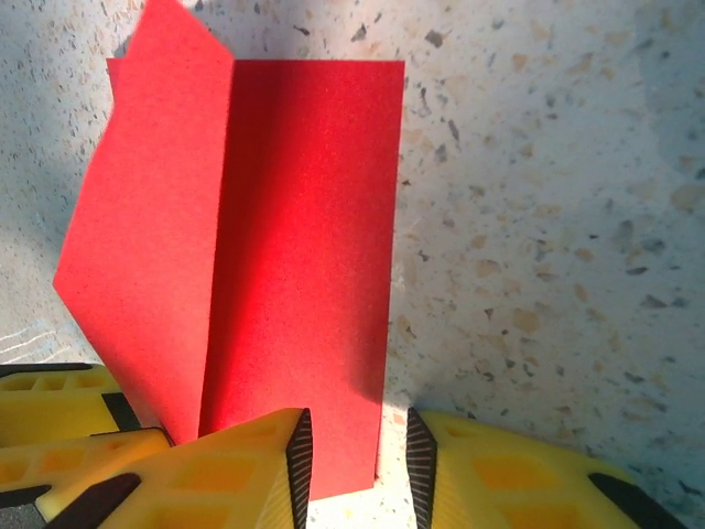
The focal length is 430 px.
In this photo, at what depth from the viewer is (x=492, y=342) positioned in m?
0.074

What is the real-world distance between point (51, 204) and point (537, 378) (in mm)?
208

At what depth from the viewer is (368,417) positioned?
100mm

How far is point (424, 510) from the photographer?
7.5 cm

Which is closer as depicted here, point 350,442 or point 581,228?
point 581,228

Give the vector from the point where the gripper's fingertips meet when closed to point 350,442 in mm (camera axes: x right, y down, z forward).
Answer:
(-2, 9, 14)

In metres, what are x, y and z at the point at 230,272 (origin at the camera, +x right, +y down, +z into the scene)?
(-0.031, 0.001, 0.109)

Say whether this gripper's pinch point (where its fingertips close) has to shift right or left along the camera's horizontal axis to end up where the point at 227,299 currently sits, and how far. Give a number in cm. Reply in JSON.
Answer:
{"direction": "left", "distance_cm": 3.5}

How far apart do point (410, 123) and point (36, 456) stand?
137 millimetres

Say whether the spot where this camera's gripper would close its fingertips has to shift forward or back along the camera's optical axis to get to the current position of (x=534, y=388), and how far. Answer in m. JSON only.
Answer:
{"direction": "back", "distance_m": 0.021}

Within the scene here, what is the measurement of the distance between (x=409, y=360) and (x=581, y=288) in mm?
37

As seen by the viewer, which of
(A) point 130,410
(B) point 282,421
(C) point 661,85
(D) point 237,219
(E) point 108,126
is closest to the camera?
(C) point 661,85

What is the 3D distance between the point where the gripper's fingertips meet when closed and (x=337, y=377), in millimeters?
13

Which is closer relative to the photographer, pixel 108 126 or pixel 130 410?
pixel 108 126

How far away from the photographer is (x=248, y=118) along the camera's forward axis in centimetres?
9.1

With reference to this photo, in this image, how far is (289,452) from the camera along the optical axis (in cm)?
6.9

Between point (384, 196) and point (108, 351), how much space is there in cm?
13.7

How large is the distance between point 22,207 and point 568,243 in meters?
0.256

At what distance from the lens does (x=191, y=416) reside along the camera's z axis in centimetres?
14.3

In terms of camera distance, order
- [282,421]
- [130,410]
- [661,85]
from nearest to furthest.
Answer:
[661,85], [282,421], [130,410]

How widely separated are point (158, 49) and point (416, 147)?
0.073 m

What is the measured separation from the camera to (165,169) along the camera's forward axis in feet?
0.374

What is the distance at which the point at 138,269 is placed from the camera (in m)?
0.136

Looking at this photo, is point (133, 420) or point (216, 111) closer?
point (216, 111)

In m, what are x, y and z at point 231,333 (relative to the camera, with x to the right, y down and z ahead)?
(-0.033, 0.018, 0.118)

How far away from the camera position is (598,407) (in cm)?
6.6

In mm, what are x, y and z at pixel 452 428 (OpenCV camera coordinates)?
(18, 29, 78)
